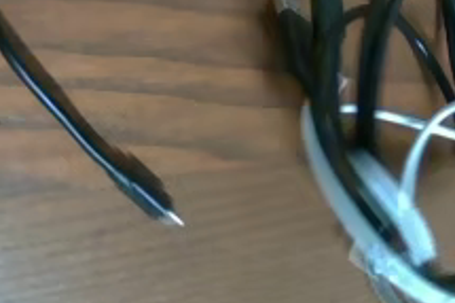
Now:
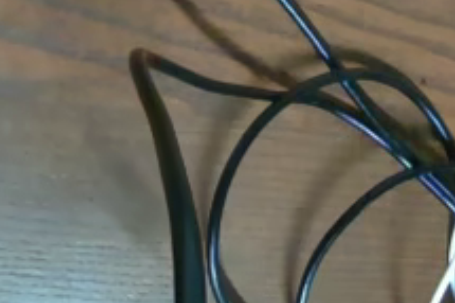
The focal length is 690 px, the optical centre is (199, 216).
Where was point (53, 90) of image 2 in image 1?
out of view
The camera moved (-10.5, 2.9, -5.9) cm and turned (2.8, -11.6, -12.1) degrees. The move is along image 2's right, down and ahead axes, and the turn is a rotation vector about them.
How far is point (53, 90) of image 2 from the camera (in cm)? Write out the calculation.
Match in image 1: out of view, so can't triangulate
Depth by eye ≈ 24.8 cm
